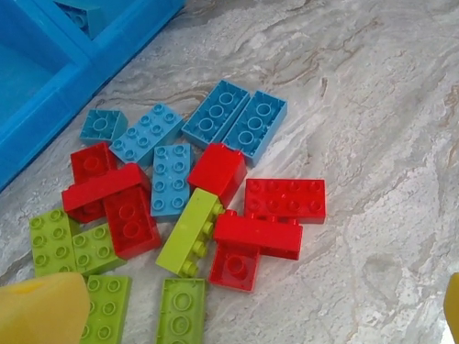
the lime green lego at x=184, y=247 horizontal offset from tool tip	57 mm to the left.
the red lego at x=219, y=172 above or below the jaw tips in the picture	Above.
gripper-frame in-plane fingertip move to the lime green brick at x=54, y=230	165 mm to the left, 102 mm down.
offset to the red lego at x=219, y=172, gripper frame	35 mm to the left, 61 mm down, 184 mm forward.
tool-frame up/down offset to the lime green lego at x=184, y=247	99 mm down.
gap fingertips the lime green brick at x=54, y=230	251 mm.
